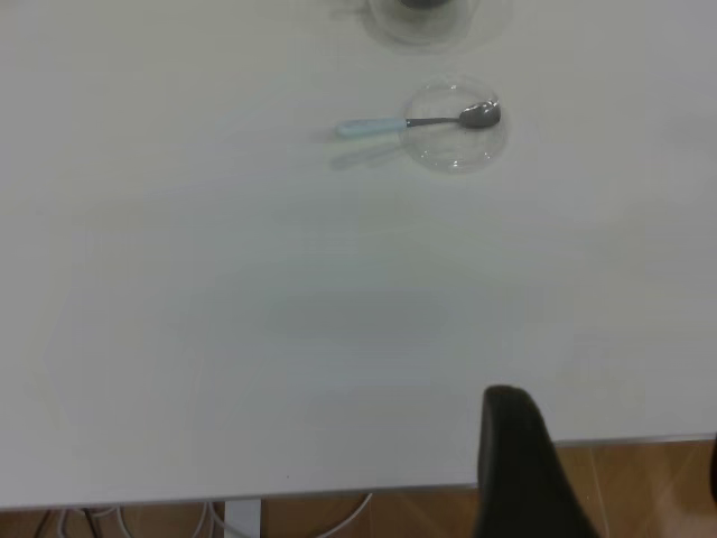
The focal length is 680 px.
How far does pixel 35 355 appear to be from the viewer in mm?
481

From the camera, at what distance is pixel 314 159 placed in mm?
550

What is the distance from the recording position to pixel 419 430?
45.9 centimetres

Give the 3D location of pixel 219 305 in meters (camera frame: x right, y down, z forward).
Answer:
(-0.107, 0.021, 0.497)

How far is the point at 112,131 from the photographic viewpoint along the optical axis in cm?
56.0

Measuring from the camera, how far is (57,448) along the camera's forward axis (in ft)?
1.491

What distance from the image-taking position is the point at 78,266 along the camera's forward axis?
510mm

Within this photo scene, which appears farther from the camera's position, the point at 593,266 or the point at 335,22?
the point at 335,22

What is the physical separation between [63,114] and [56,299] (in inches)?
6.53

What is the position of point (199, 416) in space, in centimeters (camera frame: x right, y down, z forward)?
(-11.2, 9.4, 46.3)

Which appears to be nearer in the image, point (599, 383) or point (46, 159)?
point (599, 383)

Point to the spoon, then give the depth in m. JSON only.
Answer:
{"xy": [420, 121], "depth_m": 0.562}

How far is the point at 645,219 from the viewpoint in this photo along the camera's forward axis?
0.526 m

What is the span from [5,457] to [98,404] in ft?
0.214

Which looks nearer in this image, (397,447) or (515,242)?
(397,447)

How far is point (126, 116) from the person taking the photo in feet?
1.858

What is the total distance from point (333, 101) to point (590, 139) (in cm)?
21.2

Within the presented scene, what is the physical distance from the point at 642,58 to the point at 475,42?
5.58 inches
